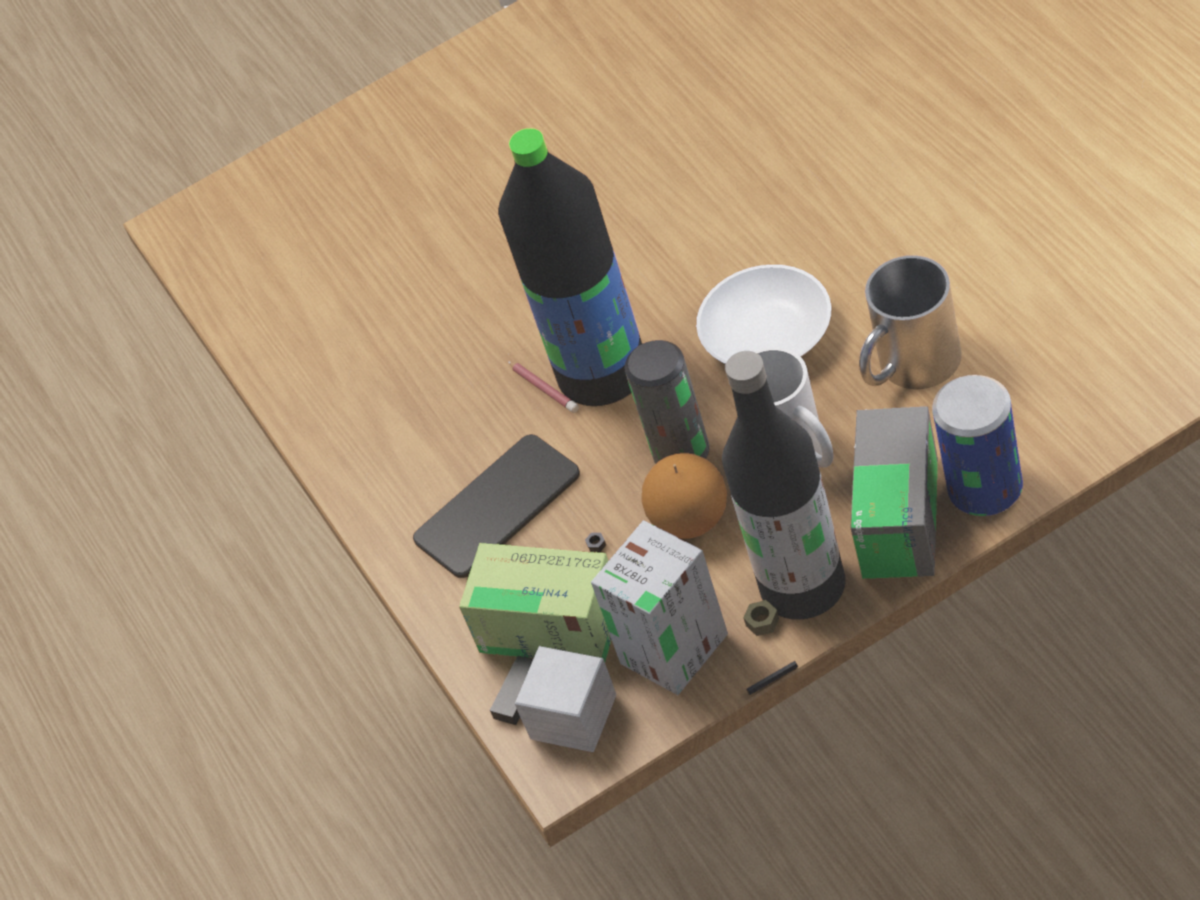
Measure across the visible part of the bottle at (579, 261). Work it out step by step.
Physical size ~ 8.6 cm
Edge pixels: (521, 281), (613, 251)
Size in the image = sqrt((613 - 521)**2 + (281 - 251)**2) = 97 px
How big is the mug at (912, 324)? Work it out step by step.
Physical size ~ 12.0 cm
Edge pixels: (908, 388), (918, 256)
Size in the image = sqrt((918 - 908)**2 + (388 - 256)**2) = 132 px
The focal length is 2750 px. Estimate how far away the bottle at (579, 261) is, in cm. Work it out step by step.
Depth = focal length * physical size / size in the image = 2750 * 8.6 / 97 = 243.8 cm
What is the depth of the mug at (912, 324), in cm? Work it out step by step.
Depth = focal length * physical size / size in the image = 2750 * 12.0 / 132 = 250.0 cm
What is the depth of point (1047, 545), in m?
3.466
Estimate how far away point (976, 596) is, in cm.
344.1
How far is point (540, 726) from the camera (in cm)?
232.8
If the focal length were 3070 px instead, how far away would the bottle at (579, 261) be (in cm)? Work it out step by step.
Depth = focal length * physical size / size in the image = 3070 * 8.6 / 97 = 272.2 cm
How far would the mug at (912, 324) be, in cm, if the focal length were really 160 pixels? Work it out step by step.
Depth = focal length * physical size / size in the image = 160 * 12.0 / 132 = 14.5 cm
